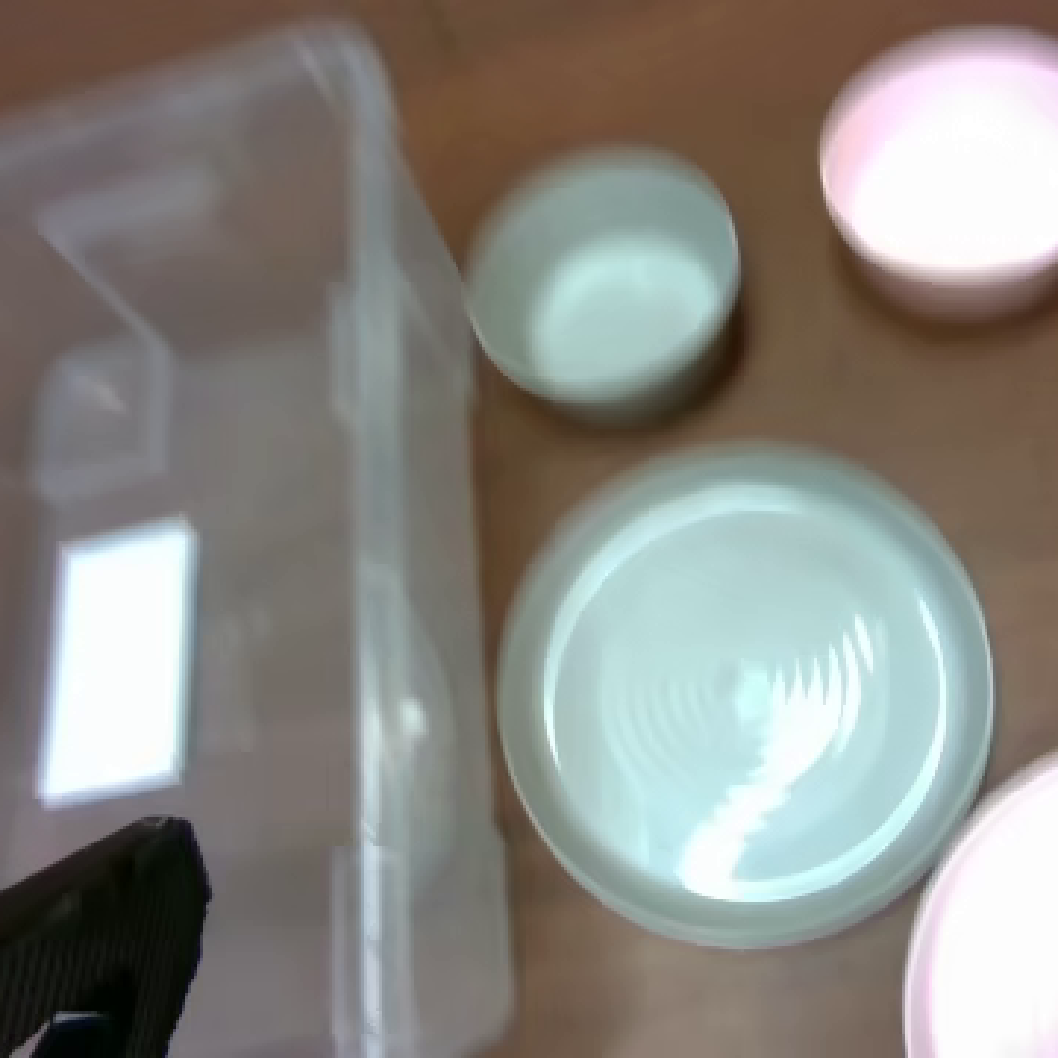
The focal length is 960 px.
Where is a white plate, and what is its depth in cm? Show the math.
Position in the image: (745, 659)
Endpoints: (746, 448), (746, 944)
Size in the image = 944 - 448 = 496 px
Physical size ≈ 19.8 cm
Depth = focal length × physical size / size in the image = 960 × 19.8 / 496 = 38.3 cm
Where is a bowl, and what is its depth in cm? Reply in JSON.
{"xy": [974, 136], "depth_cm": 42.9}
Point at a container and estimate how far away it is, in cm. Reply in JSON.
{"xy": [92, 486], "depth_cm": 48.8}
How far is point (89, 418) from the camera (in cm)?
50.6
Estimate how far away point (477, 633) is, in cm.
40.6
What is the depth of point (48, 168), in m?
0.399
